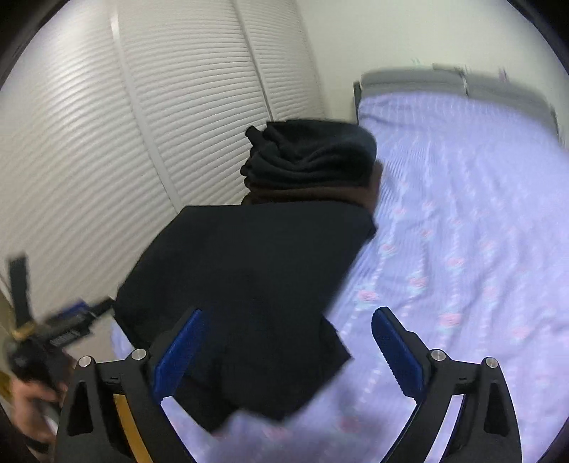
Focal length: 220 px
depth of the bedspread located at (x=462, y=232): 24.2 centimetres
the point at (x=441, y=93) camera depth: 100.2 centimetres
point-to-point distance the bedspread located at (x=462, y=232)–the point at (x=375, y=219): 14.3 centimetres
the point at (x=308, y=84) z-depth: 162.3 centimetres
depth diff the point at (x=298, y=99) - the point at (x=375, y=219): 124.3 centimetres
